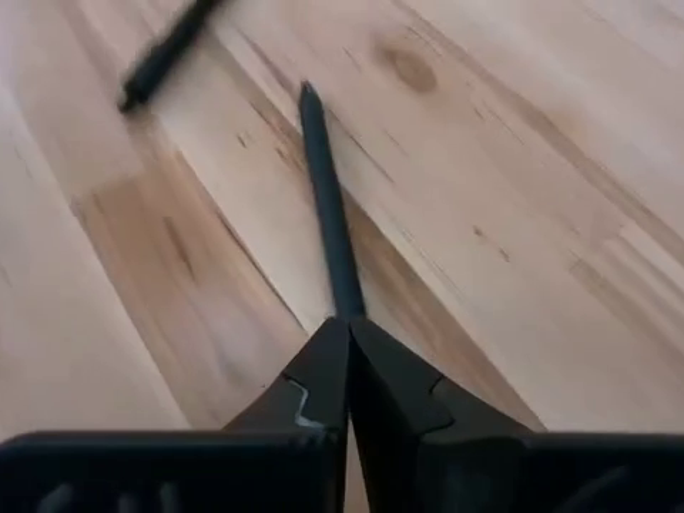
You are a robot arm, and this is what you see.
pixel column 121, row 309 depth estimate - 0.141 meters
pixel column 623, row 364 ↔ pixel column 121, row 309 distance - 0.163 meters
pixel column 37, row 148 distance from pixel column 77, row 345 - 0.081 meters
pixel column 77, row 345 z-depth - 0.133 meters
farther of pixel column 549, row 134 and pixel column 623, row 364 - pixel column 549, row 134
